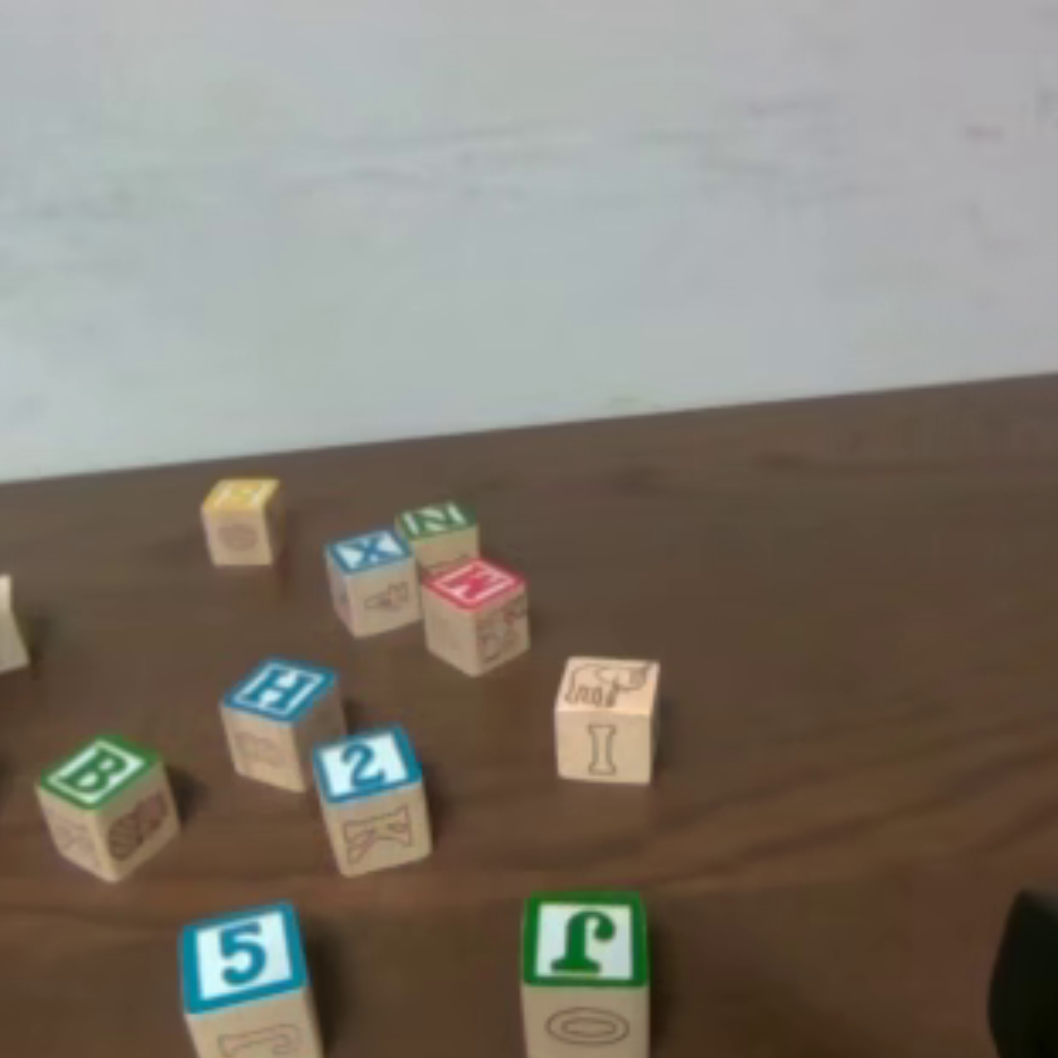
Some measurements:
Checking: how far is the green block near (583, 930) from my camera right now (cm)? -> Around 27 cm
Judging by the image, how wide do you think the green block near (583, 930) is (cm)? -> Around 3 cm
